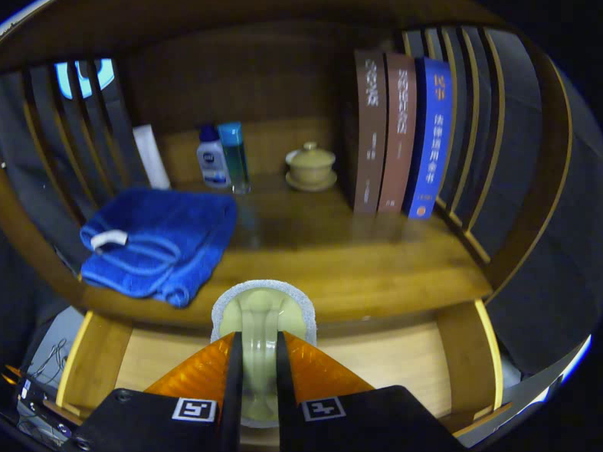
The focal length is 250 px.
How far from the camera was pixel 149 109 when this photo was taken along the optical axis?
0.370 meters

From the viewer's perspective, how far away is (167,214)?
0.270 metres

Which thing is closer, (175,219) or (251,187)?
(175,219)

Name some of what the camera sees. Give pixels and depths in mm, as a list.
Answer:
- white loop tag (109, 239): 227 mm
- pulled-open light wooden drawer (401, 367): 268 mm
- brown wooden tabletop (346, 255): 294 mm
- teal bottle (234, 155): 379 mm
- saucer (315, 188): 406 mm

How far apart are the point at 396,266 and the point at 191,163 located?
432 millimetres

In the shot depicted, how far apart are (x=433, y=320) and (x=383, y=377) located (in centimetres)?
12.9

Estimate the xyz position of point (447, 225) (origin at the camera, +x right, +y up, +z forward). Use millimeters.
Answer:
(222, 3, 334)

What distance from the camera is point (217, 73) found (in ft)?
1.121

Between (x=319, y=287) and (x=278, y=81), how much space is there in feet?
1.241

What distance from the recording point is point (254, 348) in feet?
0.380

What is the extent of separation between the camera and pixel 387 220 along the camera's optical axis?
35.0 cm

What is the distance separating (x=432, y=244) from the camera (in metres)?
0.304

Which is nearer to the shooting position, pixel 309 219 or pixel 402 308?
pixel 402 308

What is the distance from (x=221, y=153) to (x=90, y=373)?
1.460 ft

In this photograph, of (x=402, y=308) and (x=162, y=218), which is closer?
(x=402, y=308)

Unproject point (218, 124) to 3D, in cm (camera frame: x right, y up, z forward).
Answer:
(-14.5, 21.8, 41.1)

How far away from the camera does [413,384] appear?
0.243 meters

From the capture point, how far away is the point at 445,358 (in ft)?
0.874
